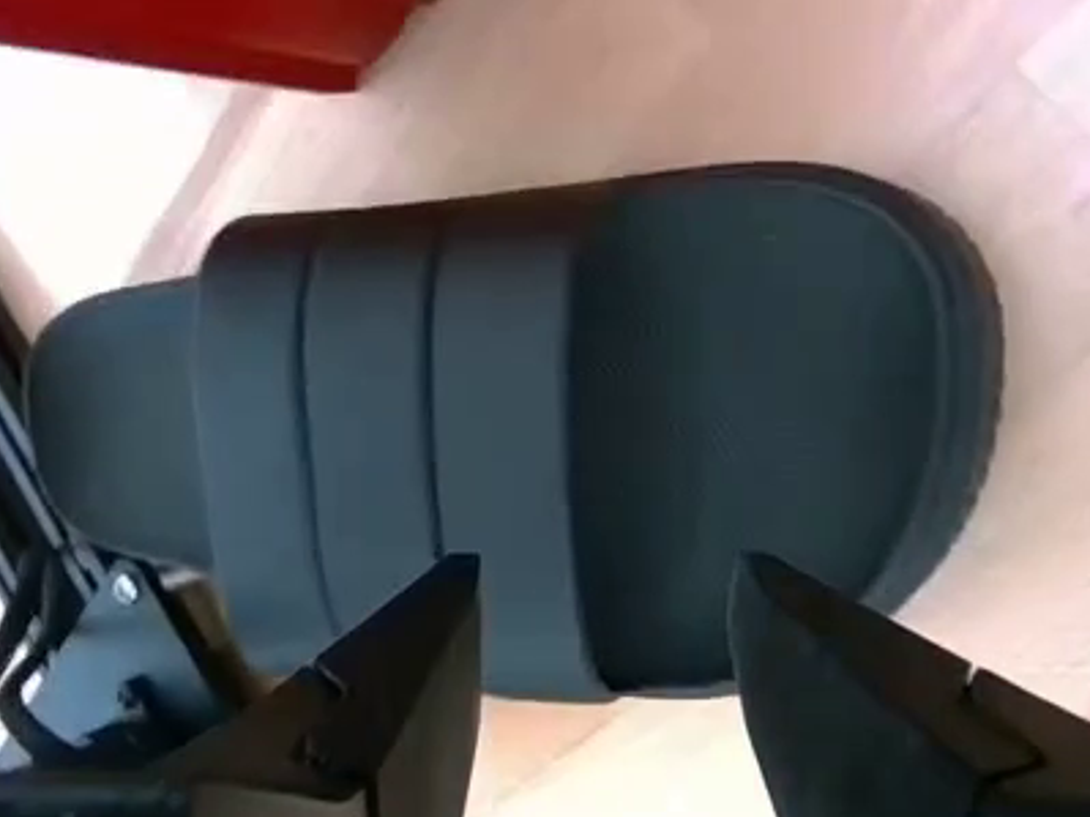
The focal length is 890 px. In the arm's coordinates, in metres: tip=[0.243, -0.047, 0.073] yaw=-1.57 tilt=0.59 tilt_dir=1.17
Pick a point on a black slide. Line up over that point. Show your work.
Black slide: at (610, 383)
Where the gripper would land: (581, 591)
Error right in the image ≈ -0.015 m (as if seen from straight overhead; perspective puts the point's pixel right of the landing spot)
Error up in the image ≈ 0.023 m
Image right, in the arm's axes = (cos(yaw), sin(yaw)) = (cos(-1.57), sin(-1.57)) = (0.001, -1.000)
Image up, in the arm's axes = (-sin(yaw), cos(yaw)) = (1.000, 0.001)
Move = error right × image right + error up × image up = -0.015 × (0.001, -1.000) + 0.023 × (1.000, 0.001) = (0.023, 0.015) m
Target = tip + move = (0.243, -0.047) + (0.023, 0.015) = (0.266, -0.032) m
Distance to move = √(0.023² + 0.015²) = 0.027 m
Lined up before moving (within 0.02 m)? 0.027 ≥ 0.02, so no
